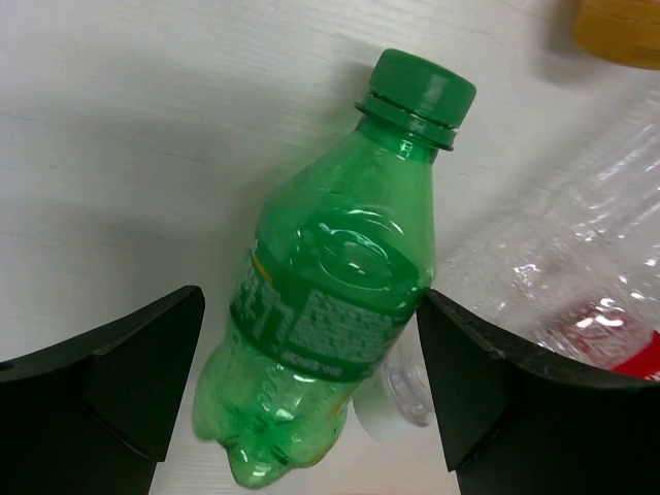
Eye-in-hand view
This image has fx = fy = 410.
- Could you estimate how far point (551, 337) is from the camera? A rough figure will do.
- 217 millimeters.
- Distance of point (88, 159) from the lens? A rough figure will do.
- 144 millimeters.
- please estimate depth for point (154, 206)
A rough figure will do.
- 156 millimeters.
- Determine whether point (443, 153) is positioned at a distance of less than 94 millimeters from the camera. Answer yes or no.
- No.
